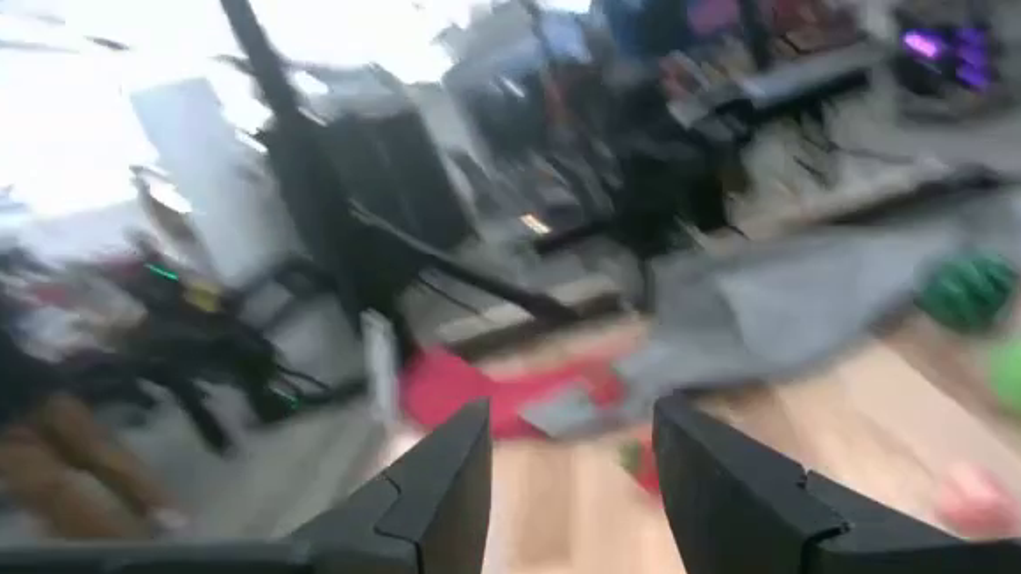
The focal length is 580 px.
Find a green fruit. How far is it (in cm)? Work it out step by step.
Position in the image: (967, 294)
Endpoints: (946, 325), (993, 255)
Size in the image = √((993 - 946)² + (325 - 255)²) = 84 px
Actual size ≈ 5.7 cm
Distance from the camera = focal length × actual size / size in the image = 580 × 5.7 / 84 = 39.4 cm
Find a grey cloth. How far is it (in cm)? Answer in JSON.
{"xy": [762, 309], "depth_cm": 52.9}
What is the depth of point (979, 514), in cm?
28.0
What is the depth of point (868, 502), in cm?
6.6
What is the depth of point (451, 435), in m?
0.088
